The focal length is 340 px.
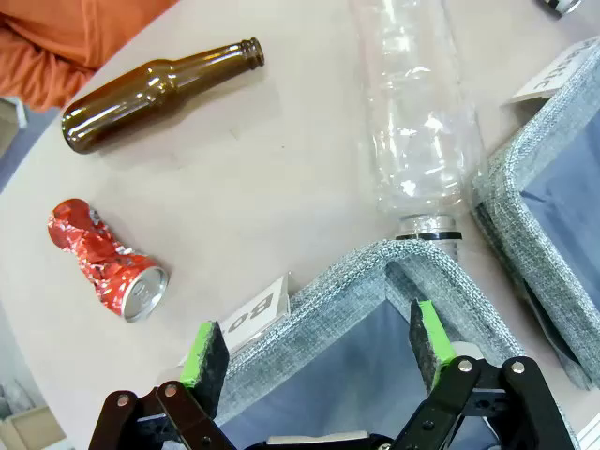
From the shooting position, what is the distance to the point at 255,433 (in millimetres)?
241

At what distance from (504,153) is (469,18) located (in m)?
0.179

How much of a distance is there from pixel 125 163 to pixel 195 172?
0.080m

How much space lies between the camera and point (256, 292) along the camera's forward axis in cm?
25.8

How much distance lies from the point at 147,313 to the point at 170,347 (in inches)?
1.37

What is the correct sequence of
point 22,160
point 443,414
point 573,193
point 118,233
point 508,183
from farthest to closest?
1. point 22,160
2. point 118,233
3. point 573,193
4. point 508,183
5. point 443,414

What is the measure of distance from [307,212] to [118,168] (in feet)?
0.617

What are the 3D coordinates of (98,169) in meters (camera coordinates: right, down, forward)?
(-0.201, -0.061, 0.296)

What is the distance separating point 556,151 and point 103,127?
38.4 cm

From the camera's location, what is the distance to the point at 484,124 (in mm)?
240

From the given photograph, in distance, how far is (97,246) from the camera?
246 mm

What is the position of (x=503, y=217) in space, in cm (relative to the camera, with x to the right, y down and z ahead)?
(11.5, -0.7, 16.9)

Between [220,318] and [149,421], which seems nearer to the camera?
[149,421]

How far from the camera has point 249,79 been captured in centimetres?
27.7

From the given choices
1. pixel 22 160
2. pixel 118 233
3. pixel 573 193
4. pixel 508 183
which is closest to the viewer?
pixel 508 183

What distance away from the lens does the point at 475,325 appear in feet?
0.553

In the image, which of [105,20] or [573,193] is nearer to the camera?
[573,193]

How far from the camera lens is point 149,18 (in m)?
0.369

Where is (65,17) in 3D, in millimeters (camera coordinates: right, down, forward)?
(-315, -286, 311)

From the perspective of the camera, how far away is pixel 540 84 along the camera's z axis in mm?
208

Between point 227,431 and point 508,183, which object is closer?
point 508,183

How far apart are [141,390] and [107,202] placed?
0.180 metres

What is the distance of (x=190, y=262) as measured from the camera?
0.269 meters
